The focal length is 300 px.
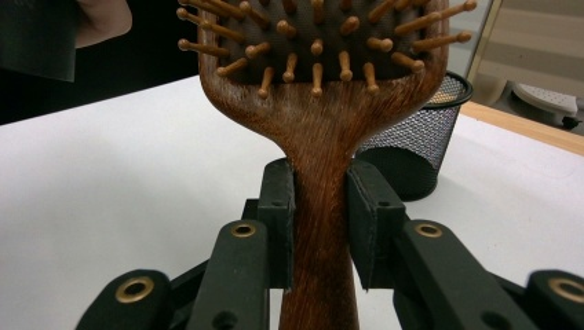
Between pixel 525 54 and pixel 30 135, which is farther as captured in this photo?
pixel 525 54

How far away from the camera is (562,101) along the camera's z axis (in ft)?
4.972

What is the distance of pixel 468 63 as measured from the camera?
1.290m

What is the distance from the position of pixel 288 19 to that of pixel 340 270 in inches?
2.85

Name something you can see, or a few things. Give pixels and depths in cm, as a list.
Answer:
- brush [320, 179]: 8.8 cm
- cup [413, 147]: 24.4 cm

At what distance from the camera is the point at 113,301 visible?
0.051m

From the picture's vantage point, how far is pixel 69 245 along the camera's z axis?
0.791 feet

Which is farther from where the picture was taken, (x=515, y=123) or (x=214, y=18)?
(x=515, y=123)

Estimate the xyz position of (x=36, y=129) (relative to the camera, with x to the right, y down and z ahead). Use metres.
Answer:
(-0.338, -0.046, 0.394)

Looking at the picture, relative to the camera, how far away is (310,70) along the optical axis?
87 millimetres

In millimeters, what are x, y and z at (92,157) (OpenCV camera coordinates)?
(-227, -8, 340)

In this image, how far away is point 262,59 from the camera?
0.088m

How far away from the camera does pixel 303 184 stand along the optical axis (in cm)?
8.8

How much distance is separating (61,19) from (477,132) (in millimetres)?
405

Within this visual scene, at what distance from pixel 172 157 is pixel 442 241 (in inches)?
12.65

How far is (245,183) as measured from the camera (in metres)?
0.299

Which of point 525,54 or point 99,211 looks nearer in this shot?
point 99,211

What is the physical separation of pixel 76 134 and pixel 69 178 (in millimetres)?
102
